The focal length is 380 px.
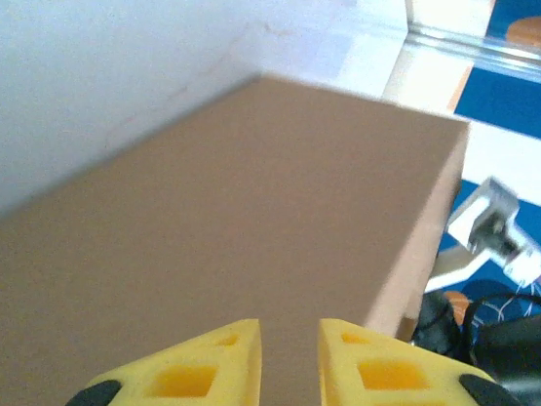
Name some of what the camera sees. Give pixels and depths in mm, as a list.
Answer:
- broad cardboard panel (263, 215): 181 mm

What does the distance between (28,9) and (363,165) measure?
16.4 centimetres

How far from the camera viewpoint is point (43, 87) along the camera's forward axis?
164 millimetres

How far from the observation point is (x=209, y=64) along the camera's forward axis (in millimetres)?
250

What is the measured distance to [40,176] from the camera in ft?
0.59

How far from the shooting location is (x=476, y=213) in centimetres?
23.3

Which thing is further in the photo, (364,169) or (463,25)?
(463,25)

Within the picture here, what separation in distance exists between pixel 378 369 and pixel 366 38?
507 mm

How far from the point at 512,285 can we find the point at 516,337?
0.50 meters

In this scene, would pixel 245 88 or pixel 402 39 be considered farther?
pixel 402 39

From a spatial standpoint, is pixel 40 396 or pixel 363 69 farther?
pixel 363 69

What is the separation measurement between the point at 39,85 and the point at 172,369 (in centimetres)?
14.5

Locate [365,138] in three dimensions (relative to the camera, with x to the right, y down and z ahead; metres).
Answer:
(0.056, -0.039, 0.226)

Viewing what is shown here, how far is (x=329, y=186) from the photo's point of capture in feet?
0.64

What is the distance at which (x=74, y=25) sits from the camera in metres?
0.17

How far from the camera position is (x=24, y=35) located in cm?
15.1

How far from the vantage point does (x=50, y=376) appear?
0.425 feet

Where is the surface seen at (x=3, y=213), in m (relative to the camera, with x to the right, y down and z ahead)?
(-0.118, 0.004, 0.171)
